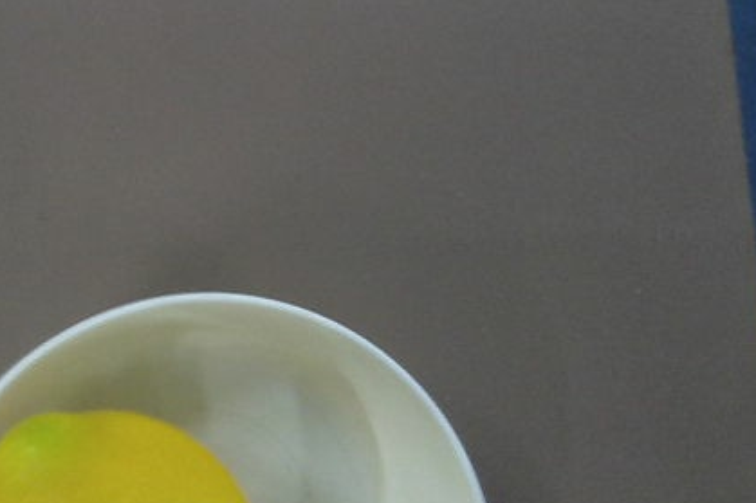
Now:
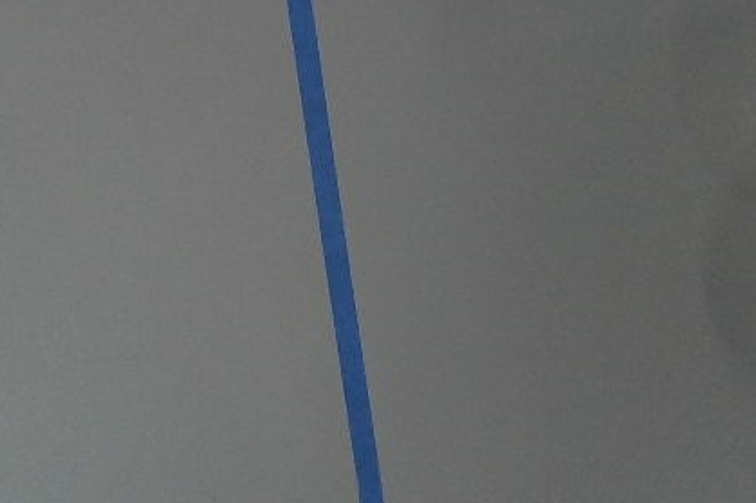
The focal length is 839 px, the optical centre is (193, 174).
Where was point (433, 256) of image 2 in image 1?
out of view
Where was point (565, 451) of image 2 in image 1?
out of view
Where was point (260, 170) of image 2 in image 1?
out of view
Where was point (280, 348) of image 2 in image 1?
out of view
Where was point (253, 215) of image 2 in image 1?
out of view
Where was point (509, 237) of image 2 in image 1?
out of view
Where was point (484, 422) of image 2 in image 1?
out of view
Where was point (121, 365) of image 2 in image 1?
out of view
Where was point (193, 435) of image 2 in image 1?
out of view
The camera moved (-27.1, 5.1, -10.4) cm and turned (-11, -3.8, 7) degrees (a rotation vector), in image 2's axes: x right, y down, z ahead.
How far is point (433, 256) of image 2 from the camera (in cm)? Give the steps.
Same point in image 1: out of view, so can't triangulate
Estimated depth ≈ 34.5 cm
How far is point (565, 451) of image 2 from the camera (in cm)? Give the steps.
Same point in image 1: out of view, so can't triangulate
Estimated depth ≈ 34.8 cm
